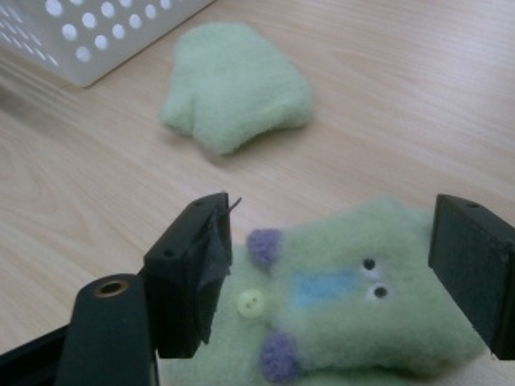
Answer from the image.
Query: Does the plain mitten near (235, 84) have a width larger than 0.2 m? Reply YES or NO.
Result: NO
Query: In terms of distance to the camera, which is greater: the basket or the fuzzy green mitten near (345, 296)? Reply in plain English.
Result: Of the basket and the fuzzy green mitten near (345, 296), the one with the larger depth is the basket.
